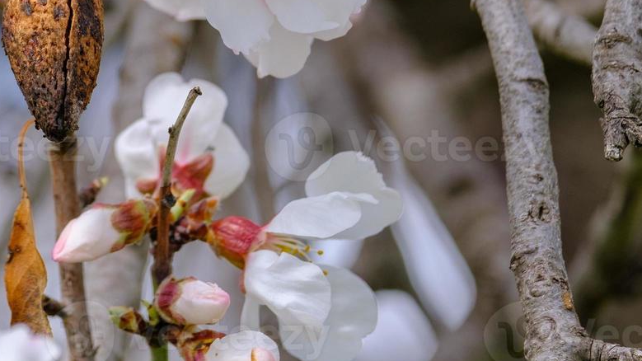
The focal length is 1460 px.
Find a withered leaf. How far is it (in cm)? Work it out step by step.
Position in the image: (25, 263)
Edges: (25, 124), (35, 332)
Span in pixels = sqrt((35 - 25)^2 + (332 - 124)^2) = 208 px
Actual span ≈ 3.5 cm
Depth = focal length * actual span / span in pixels = 1460 * 3.5 / 208 = 24.6 cm
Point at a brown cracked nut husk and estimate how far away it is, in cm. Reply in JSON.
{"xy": [55, 31], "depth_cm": 24.2}
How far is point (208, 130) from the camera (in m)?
0.286
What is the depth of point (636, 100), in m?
0.239
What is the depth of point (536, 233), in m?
0.243
